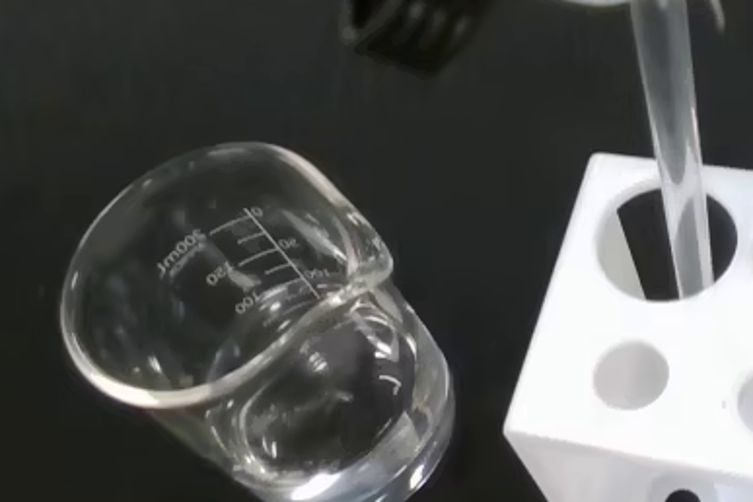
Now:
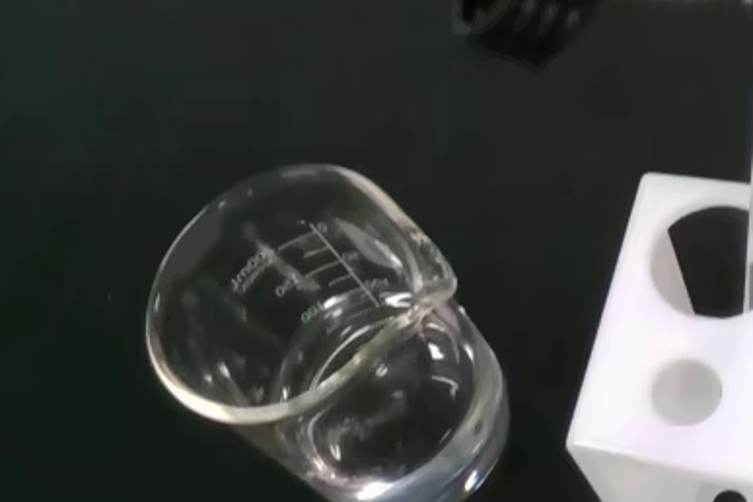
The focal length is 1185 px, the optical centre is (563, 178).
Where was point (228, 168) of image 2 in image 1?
[170, 159]
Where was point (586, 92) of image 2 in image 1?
[542, 83]
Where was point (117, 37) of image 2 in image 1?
[59, 27]
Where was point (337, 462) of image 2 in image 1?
[271, 457]
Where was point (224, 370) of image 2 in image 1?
[155, 363]
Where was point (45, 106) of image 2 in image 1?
out of view
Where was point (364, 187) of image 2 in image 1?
[298, 166]
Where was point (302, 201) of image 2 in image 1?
[233, 182]
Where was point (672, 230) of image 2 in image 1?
[621, 211]
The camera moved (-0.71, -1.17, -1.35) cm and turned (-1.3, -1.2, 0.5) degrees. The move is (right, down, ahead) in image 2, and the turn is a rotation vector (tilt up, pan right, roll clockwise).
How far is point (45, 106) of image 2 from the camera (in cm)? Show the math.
Same point in image 1: out of view, so can't triangulate
Estimated depth ≈ 48.2 cm
